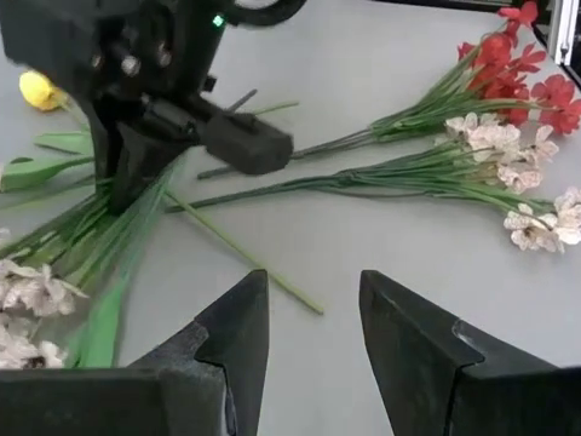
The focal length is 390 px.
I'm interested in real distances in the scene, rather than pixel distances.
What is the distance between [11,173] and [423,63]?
41.8cm

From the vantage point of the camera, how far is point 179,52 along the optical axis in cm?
19.1

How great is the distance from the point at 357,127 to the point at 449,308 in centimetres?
18.3

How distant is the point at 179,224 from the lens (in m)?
0.28

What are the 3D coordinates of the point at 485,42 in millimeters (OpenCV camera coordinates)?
(186, -167, 377)

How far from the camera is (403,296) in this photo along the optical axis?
0.289 ft

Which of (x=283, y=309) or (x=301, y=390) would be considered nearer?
(x=301, y=390)

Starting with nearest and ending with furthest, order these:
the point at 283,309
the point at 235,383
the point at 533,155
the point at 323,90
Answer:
the point at 235,383 < the point at 283,309 < the point at 533,155 < the point at 323,90

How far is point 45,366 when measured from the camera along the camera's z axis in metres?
0.20

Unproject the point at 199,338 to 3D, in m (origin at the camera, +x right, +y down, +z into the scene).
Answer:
(-0.016, 0.021, 0.067)

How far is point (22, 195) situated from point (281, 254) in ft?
0.64

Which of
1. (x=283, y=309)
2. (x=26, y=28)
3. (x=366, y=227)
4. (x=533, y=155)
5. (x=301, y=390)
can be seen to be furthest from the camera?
(x=533, y=155)

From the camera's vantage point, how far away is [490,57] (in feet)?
1.22

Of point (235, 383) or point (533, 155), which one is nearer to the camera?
point (235, 383)

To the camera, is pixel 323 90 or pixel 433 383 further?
pixel 323 90

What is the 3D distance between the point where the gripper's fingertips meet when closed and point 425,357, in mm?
44

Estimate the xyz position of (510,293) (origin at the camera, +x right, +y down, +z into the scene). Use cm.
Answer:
(14.9, 5.2, 26.9)

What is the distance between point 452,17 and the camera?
53.4 centimetres

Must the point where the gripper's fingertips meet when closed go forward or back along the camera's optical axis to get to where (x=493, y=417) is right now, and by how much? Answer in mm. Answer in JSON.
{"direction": "back", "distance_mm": 58}

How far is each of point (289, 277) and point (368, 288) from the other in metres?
0.17

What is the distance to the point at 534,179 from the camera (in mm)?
318

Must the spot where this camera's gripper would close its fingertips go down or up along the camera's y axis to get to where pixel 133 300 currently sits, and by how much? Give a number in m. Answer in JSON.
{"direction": "down", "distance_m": 0.031}

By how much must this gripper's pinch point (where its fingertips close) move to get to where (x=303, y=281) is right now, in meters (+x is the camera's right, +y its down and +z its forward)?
(0.001, 0.022, 0.149)

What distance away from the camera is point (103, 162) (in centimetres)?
23.5

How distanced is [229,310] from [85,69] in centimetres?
13.2

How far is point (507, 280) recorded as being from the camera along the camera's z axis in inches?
10.87

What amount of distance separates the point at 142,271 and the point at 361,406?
0.15m
